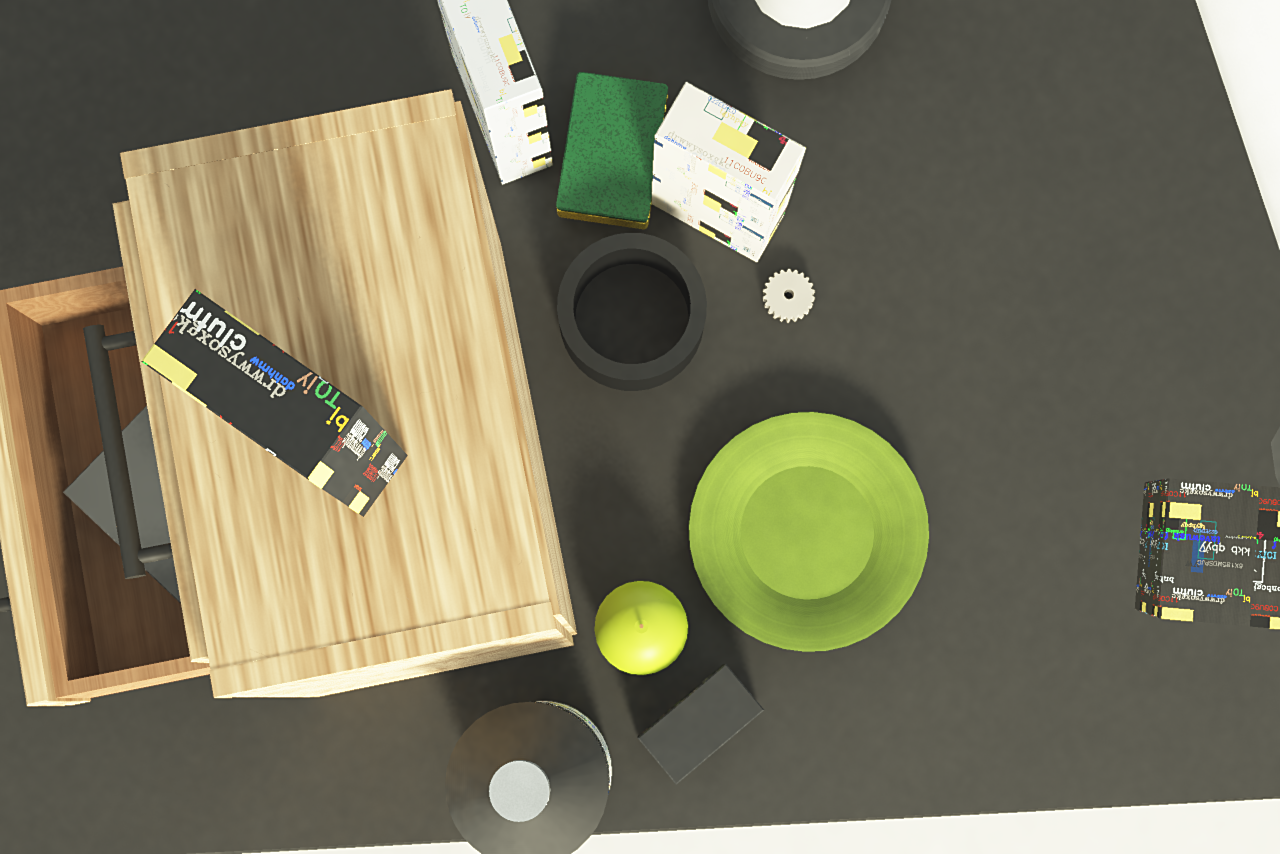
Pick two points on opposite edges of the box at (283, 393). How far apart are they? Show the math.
Physical span ≈ 3.7 cm
Edges: (252, 439), (304, 365)
Span in the image = √((304 − 252)² + (439 − 365)²) = 90 px
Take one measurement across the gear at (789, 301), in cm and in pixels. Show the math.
Physical span ≈ 3.5 cm
Edges: (789, 269), (789, 321)
Span in the image = 321 − 269 = 52 px
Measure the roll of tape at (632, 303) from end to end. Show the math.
Physical span ≈ 10.2 cm
Edges: (632, 233), (632, 390)
Span in the image = 390 − 233 = 157 px
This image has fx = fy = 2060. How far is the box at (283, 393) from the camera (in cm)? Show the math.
Depth = focal length × physical span / span in the image = 2060 × 3.7 / 90 = 84.7 cm
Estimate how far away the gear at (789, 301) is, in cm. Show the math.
Depth = focal length × physical span / span in the image = 2060 × 3.5 / 52 = 138.7 cm
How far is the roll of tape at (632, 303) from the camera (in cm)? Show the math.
Depth = focal length × physical span / span in the image = 2060 × 10.2 / 157 = 133.8 cm
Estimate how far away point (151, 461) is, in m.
1.190
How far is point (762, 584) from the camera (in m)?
1.350
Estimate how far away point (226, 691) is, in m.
1.009
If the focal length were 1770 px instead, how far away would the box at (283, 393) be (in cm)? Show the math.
Depth = focal length × physical span / span in the image = 1770 × 3.7 / 90 = 72.8 cm
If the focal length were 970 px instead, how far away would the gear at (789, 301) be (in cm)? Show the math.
Depth = focal length × physical span / span in the image = 970 × 3.5 / 52 = 65.3 cm
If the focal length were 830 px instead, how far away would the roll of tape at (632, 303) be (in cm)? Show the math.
Depth = focal length × physical span / span in the image = 830 × 10.2 / 157 = 53.9 cm
